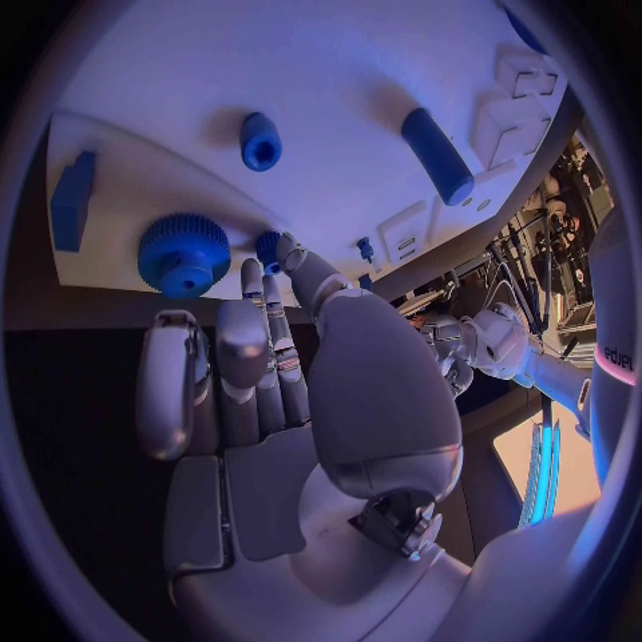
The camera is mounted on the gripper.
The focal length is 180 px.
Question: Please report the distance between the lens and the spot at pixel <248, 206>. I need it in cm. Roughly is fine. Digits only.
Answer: 9

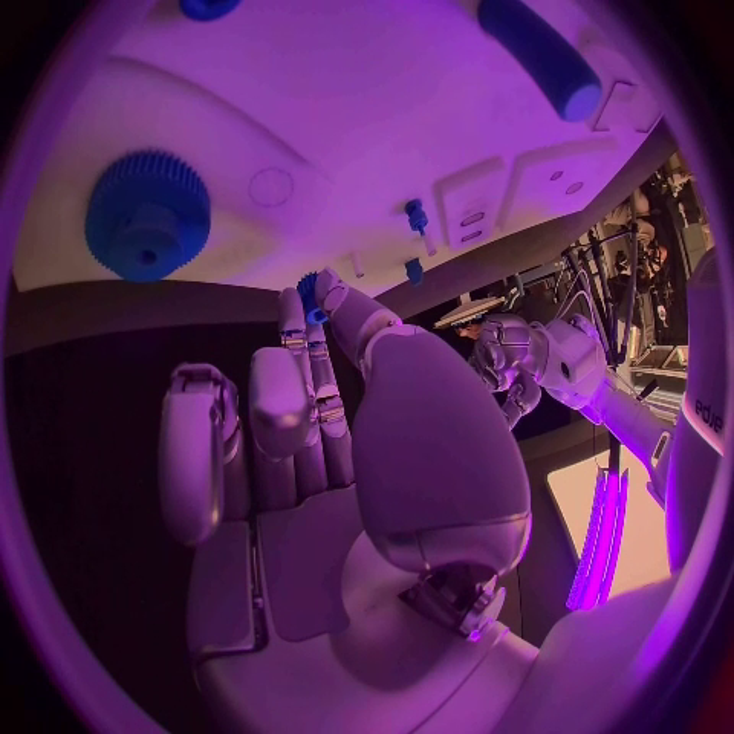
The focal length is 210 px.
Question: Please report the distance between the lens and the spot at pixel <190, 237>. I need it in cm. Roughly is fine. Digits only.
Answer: 7

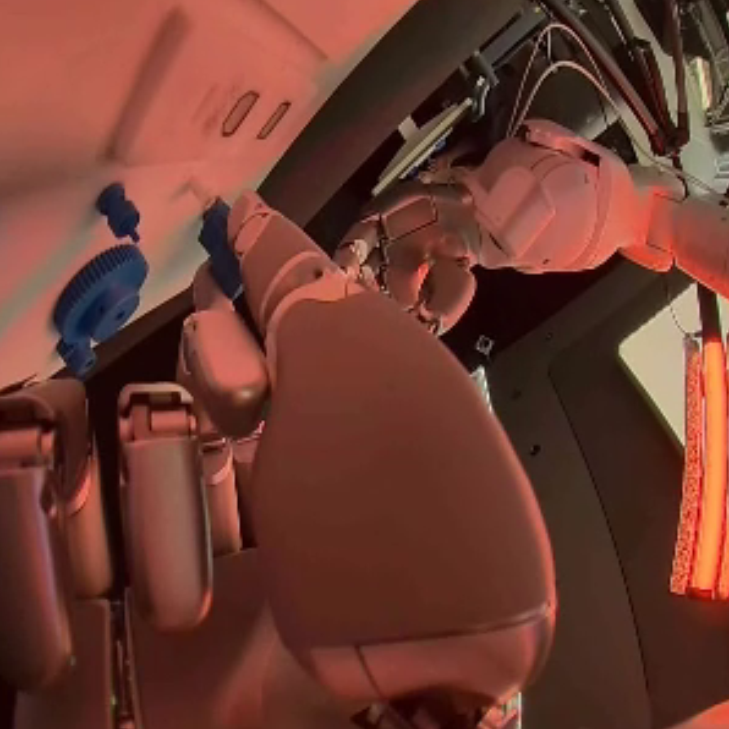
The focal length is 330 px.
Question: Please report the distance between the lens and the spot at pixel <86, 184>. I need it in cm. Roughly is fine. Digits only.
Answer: 8

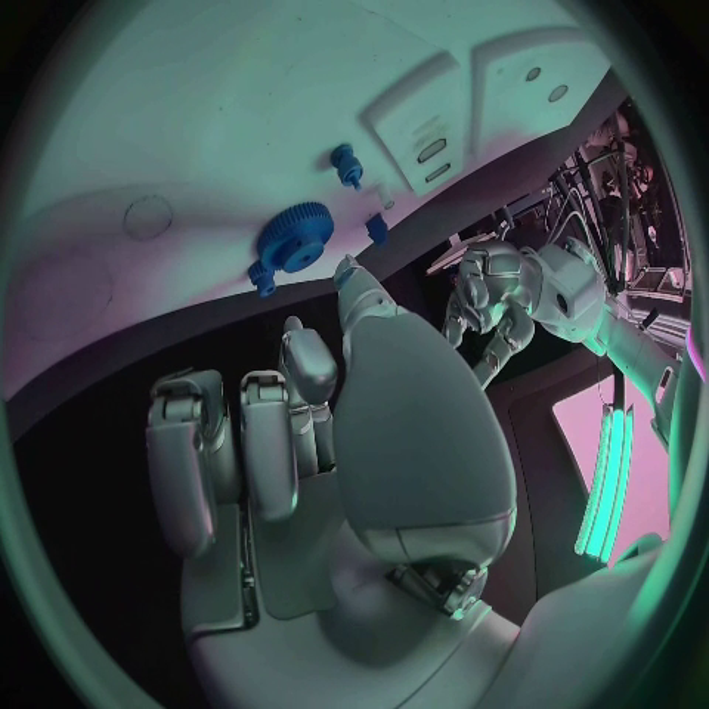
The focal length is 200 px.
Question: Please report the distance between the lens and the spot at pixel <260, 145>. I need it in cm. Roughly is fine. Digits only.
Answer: 6

